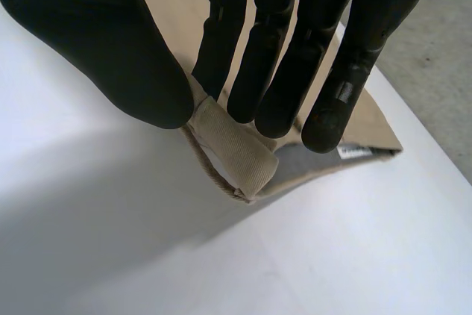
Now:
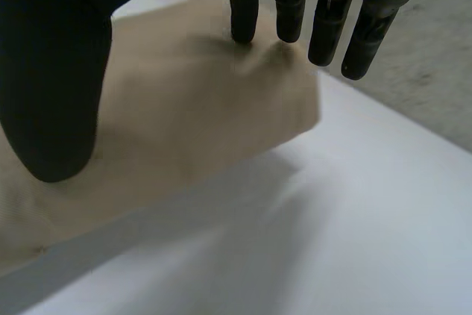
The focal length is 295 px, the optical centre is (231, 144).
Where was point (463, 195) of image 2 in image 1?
[408, 163]
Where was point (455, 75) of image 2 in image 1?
[451, 67]
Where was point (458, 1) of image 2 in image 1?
out of view
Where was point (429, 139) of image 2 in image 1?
[405, 115]
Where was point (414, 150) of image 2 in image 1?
[389, 119]
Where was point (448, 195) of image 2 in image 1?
[397, 159]
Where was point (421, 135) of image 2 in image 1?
[401, 109]
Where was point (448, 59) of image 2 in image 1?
[453, 50]
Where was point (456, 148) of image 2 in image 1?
[423, 129]
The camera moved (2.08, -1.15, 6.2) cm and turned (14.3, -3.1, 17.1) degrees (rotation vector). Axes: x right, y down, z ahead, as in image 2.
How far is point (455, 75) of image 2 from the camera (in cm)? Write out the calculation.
Match in image 1: (451, 67)
Lens distortion: small
Without the rotation = (451, 67) rotated by (-14.3, 3.1, -17.1) degrees = (441, 78)
Disparity in x = 441 - 455 = -14 px
Pixels from centre = 441 - 231 = 210 px
Depth = (focal length * move right - pixels from centre * move ahead) / disparity = (295 * 2.08 - 210 * 6.2) / (-14) = (613.6 - 1302) / (-14) = -688.4 / (-14) = 49.2 cm
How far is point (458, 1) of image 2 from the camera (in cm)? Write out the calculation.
Match in image 1: out of view, so can't triangulate
Estimated depth: about 46.1 cm
